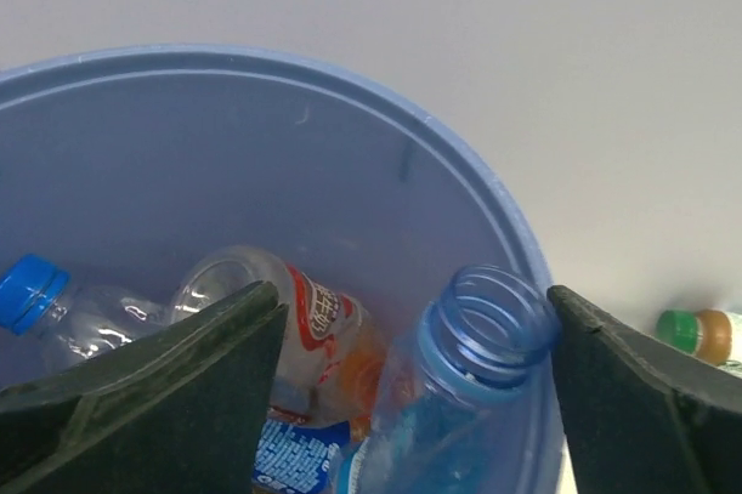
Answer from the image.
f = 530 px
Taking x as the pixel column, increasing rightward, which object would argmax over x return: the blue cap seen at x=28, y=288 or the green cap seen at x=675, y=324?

the green cap

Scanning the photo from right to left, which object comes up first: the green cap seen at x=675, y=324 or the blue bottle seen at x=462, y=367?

the green cap

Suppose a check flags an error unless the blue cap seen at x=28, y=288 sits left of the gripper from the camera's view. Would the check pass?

yes

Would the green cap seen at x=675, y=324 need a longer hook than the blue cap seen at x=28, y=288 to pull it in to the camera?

yes

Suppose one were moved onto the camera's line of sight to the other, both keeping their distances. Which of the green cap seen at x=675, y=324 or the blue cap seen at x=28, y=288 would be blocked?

the green cap

